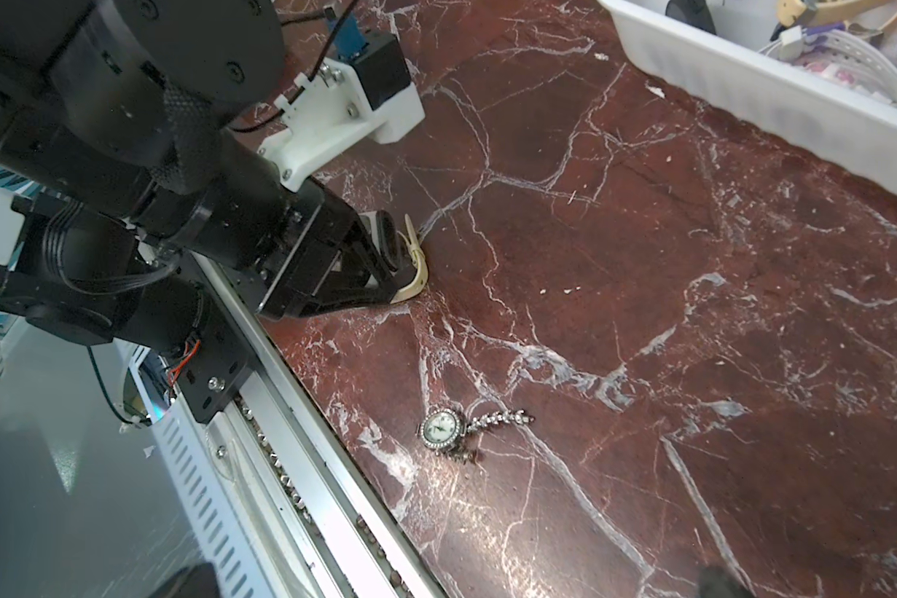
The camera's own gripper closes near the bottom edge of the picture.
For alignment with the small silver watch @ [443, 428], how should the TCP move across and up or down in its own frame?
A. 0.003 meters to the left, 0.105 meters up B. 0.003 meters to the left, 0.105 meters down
B.
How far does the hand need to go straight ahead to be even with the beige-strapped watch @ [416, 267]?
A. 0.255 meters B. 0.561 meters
A.
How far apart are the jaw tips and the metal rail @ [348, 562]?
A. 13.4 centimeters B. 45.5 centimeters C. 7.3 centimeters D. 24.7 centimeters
D.
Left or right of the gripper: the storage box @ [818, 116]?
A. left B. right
B.
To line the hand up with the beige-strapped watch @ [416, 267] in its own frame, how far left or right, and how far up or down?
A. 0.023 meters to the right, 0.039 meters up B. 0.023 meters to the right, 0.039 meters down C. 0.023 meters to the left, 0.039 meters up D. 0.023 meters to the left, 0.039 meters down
D.
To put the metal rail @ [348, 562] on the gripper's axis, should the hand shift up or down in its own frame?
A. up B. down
B.
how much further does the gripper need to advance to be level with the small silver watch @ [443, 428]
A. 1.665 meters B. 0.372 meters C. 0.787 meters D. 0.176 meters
D.
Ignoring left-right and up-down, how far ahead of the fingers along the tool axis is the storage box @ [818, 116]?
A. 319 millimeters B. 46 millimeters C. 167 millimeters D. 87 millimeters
C.
